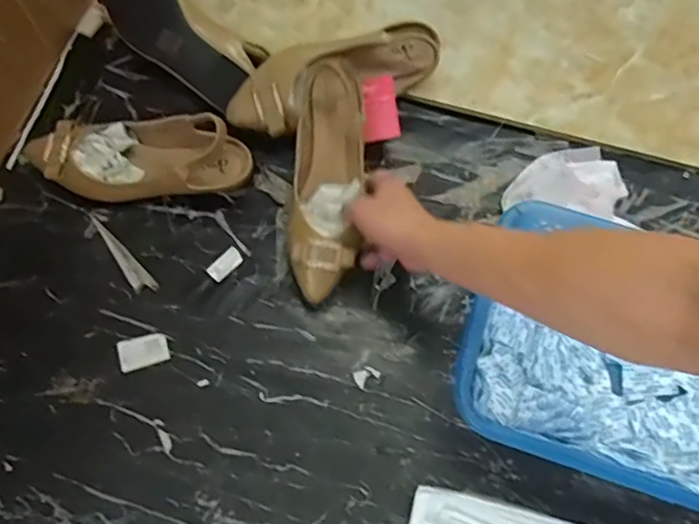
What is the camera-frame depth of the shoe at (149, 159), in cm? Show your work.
Edge pixels: (32, 165), (250, 152)
Actual size parallel to the image plane ≈ 24.9 cm
Size in pixels = √((250 - 32)² + (165 - 152)²) = 218 px
Focal length ≈ 590 px
Depth = focal length × actual size / size in pixels = 590 × 24.9 / 218 = 67.4 cm
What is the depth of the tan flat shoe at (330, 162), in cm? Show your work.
Edge pixels: (327, 61), (316, 305)
Actual size parallel to the image plane ≈ 27.0 cm
Size in pixels = √((327 - 316)² + (305 - 61)²) = 244 px
Depth = focal length × actual size / size in pixels = 590 × 27.0 / 244 = 65.3 cm
